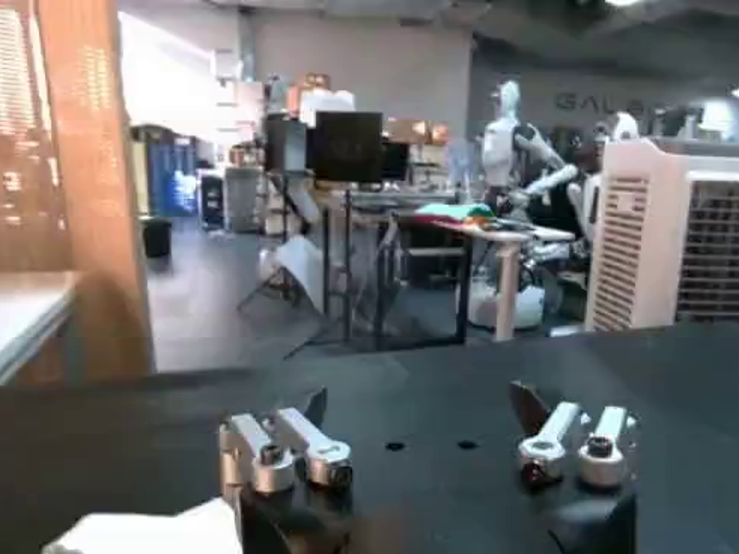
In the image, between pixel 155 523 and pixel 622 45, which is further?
pixel 622 45

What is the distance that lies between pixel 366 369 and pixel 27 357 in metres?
0.53

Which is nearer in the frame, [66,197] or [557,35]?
[66,197]

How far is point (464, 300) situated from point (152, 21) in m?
6.27

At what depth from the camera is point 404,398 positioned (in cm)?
56.4

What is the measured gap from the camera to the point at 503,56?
6.48m

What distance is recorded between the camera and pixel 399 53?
267.79 inches

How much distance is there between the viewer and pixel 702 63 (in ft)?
19.70

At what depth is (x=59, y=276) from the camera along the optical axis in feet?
3.54

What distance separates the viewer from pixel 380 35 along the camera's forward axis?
6.78 metres

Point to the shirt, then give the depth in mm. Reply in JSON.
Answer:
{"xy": [145, 533], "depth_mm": 339}

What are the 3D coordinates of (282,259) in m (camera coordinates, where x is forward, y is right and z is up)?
(3.563, -0.611, 0.122)

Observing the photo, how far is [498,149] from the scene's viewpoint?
3.21 metres

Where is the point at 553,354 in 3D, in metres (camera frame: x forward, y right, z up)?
(0.693, 0.262, -0.110)

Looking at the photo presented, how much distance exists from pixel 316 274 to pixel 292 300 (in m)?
0.32

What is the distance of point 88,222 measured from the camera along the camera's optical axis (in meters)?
1.12

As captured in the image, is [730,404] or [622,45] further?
[622,45]

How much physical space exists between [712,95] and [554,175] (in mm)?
4766
